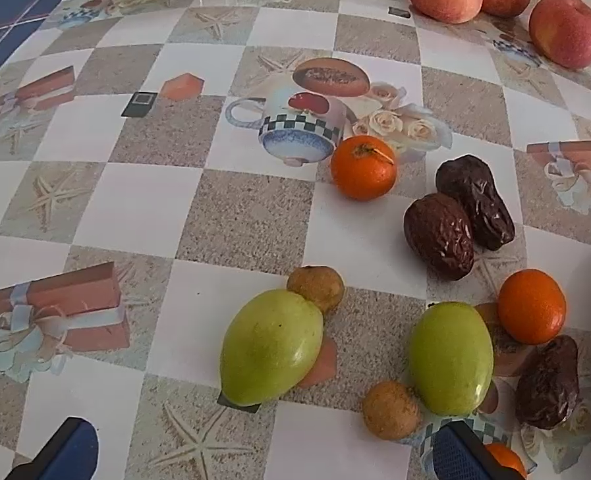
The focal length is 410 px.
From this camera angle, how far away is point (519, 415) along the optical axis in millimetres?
166

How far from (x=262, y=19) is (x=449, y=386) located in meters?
0.307

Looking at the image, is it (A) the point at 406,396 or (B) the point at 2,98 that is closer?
(A) the point at 406,396

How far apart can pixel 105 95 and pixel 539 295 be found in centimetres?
30.8

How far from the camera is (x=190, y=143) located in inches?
9.73

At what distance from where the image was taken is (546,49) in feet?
1.017

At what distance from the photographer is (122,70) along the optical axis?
28.0cm

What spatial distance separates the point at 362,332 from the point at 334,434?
0.169 feet

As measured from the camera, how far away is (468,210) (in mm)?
203

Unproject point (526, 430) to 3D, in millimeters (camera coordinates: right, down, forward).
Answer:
(124, 93, 170)

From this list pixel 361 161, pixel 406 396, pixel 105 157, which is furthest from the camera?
pixel 105 157

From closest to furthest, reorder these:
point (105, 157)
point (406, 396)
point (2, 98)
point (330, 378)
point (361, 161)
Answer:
point (406, 396) < point (330, 378) < point (361, 161) < point (105, 157) < point (2, 98)

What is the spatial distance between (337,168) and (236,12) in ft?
0.671

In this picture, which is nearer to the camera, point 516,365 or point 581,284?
point 516,365

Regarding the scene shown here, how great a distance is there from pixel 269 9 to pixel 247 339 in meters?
0.294

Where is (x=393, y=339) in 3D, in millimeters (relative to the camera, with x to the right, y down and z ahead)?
(49, 48, 193)

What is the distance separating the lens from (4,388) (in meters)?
0.170

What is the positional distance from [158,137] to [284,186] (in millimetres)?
91

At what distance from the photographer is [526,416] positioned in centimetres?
16.0

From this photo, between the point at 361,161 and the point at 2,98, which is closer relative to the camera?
the point at 361,161

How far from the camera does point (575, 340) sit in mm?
194

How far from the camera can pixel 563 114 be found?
27.0cm

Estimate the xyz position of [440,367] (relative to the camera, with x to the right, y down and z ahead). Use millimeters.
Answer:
(62, 52, 157)
